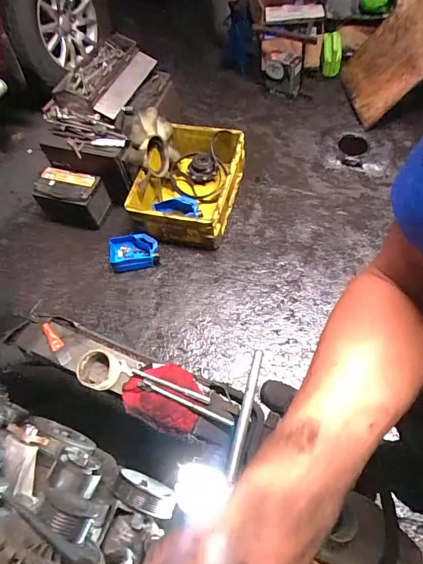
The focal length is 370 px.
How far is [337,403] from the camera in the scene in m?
0.26

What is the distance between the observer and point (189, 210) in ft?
5.52

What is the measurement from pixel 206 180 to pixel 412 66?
1186 mm

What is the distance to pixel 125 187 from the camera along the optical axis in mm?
1671

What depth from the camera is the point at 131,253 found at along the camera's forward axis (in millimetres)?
1647

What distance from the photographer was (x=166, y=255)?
1.64 metres

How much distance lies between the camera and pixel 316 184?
179.6 centimetres

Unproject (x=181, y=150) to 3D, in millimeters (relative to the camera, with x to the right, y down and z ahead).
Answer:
(-143, -620, 1763)

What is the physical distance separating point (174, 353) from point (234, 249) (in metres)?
0.53

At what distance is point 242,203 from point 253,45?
49.62 inches

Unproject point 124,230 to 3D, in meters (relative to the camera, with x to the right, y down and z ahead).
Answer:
(-0.412, -0.244, 1.767)

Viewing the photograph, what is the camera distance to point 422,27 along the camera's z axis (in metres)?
1.85

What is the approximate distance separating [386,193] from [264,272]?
692 millimetres

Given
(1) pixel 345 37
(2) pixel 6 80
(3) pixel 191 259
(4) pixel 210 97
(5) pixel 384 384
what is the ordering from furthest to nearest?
1. (1) pixel 345 37
2. (4) pixel 210 97
3. (2) pixel 6 80
4. (3) pixel 191 259
5. (5) pixel 384 384

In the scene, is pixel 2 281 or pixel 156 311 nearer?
pixel 156 311

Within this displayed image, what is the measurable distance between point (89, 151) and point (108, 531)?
4.508ft

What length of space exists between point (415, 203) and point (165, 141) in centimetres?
156.2

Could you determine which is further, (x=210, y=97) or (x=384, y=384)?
(x=210, y=97)

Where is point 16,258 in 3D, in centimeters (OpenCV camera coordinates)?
(-93.7, -11.1, 179.3)

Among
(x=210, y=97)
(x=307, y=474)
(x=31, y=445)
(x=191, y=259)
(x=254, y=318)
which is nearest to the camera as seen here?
(x=307, y=474)

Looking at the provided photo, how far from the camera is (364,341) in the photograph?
29.1 cm

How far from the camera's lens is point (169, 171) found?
1773 millimetres

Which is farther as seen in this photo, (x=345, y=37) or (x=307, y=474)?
(x=345, y=37)
